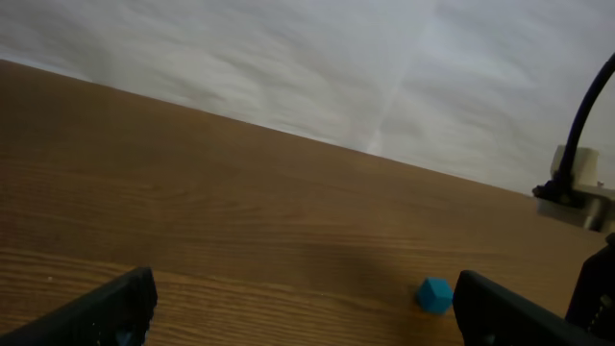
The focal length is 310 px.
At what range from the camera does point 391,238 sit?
0.439 m

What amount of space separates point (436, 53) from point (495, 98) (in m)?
0.170

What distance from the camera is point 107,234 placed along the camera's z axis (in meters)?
0.300

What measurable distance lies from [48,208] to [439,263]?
0.461 metres

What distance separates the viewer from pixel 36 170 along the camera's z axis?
0.339 m

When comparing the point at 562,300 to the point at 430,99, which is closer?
the point at 562,300

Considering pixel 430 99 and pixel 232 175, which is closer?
pixel 232 175

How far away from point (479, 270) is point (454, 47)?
39.6 cm

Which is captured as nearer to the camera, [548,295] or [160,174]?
[160,174]

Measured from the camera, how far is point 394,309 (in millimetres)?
329

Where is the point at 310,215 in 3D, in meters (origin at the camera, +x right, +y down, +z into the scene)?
(0.014, 0.057, 0.426)

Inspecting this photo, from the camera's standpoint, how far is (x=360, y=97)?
613 millimetres

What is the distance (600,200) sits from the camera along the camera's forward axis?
7.77 inches

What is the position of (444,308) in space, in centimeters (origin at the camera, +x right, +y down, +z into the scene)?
(15.8, 14.9, 34.0)

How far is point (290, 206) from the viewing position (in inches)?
16.97

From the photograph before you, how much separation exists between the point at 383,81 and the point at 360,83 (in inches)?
1.76

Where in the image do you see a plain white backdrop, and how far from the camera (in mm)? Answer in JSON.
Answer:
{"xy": [289, 67], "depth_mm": 573}

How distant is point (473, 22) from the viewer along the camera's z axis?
0.552 metres
